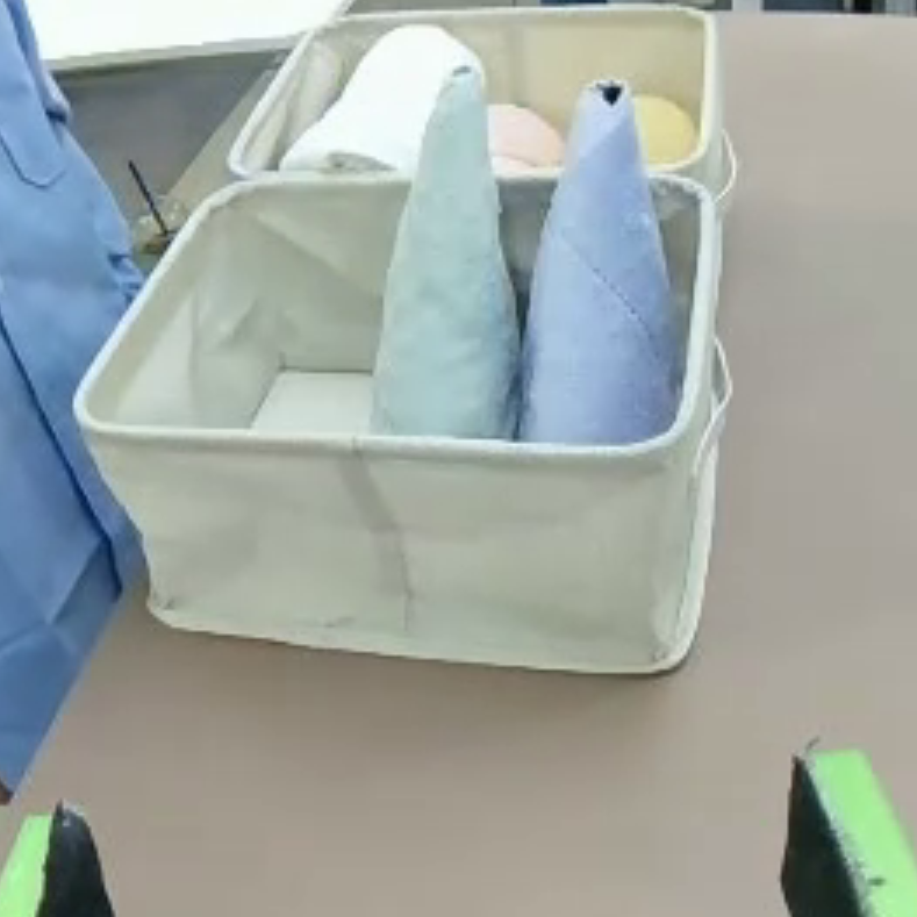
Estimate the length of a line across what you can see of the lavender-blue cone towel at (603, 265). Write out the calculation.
Real size ≈ 6.0 cm
Endpoints: (539, 262), (664, 268)
Size in the image = sqrt((664 - 539)^2 + (268 - 262)^2) = 125 px
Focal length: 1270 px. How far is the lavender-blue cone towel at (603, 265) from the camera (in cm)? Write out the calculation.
Depth = focal length * real size / size in the image = 1270 * 6.0 / 125 = 61.0 cm
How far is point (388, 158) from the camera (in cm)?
69.8
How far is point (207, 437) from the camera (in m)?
0.540
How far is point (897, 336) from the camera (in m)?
0.713
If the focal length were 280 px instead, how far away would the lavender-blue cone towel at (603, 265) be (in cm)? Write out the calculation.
Depth = focal length * real size / size in the image = 280 * 6.0 / 125 = 13.4 cm
